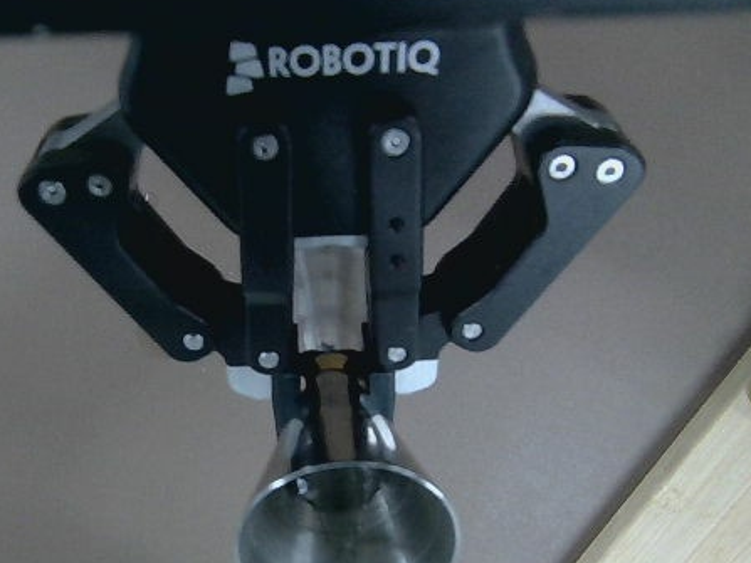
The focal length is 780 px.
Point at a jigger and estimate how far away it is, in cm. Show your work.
Location: (346, 533)
Endpoints: (264, 471), (454, 551)
Apparent size = √((454 − 264)² + (551 − 471)²) = 206 px
Real size ≈ 4.5 cm
Depth = focal length × real size / apparent size = 780 × 4.5 / 206 = 17.0 cm
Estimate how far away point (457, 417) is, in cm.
42.1
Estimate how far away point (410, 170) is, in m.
0.149
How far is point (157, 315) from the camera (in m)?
0.176
